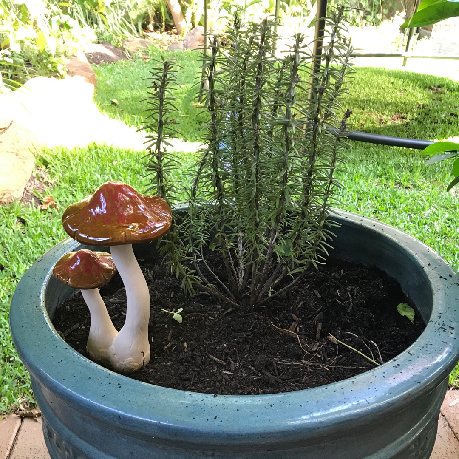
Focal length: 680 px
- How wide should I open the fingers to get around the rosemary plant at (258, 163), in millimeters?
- Roughly 246 millimeters.
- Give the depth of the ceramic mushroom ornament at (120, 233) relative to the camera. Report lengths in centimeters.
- Maybe 76.2 centimeters.
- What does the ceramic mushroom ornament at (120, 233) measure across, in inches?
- My estimate is 4.4 inches.
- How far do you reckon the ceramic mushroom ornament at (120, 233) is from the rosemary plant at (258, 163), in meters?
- Just about 0.191 meters.
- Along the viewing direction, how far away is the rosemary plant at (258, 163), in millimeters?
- I'd say 827 millimeters.
